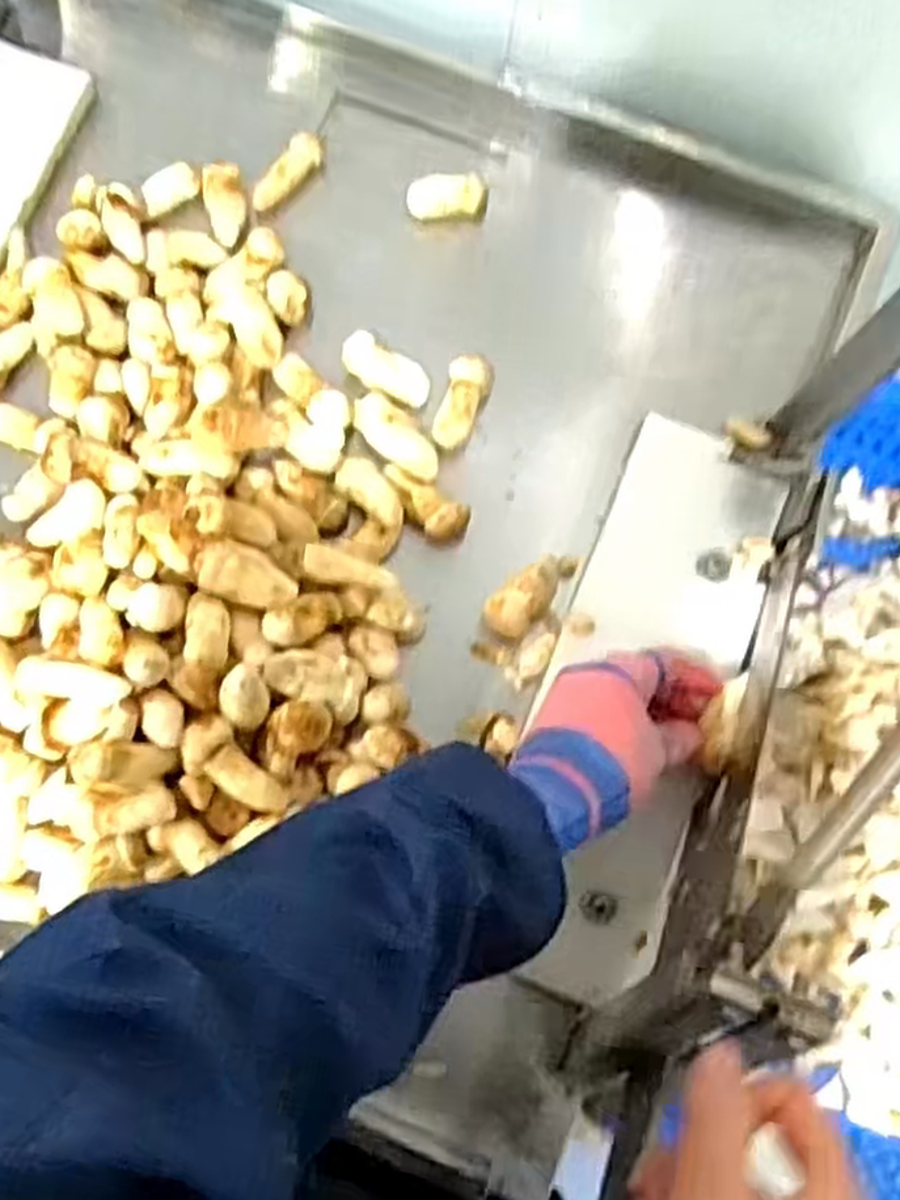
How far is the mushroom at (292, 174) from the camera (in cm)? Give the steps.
Edge pixels: (318, 136), (257, 215)
Physical size ≈ 6.2 cm
Apparent size = √((318 - 257)² + (215 - 136)²) = 100 px
Focal length ≈ 990 px
Distance from the camera = focal length · physical size / apparent size = 990 · 6.2 / 100 = 61.4 cm
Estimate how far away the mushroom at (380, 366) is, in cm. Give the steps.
Edge pixels: (343, 344), (428, 398)
Physical size ≈ 6.1 cm
Apparent size = √((428 - 343)² + (398 - 344)²) = 101 px
Distance from the camera = focal length · physical size / apparent size = 990 · 6.1 / 101 = 59.8 cm
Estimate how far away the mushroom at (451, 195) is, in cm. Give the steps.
Edge pixels: (405, 199), (488, 195)
Physical size ≈ 5.1 cm
Apparent size = √((488 - 405)² + (199 - 195)²) = 83 px
Distance from the camera = focal length · physical size / apparent size = 990 · 5.1 / 83 = 60.8 cm
